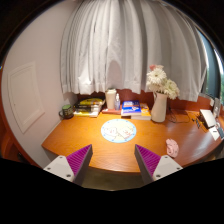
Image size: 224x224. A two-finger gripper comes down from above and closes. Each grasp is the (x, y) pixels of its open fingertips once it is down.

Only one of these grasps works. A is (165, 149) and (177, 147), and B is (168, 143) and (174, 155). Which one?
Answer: A

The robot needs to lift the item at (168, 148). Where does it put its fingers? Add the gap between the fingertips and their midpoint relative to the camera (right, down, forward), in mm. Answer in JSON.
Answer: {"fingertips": [[165, 149], [178, 153]], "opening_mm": 85, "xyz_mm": [314, 207, 338]}

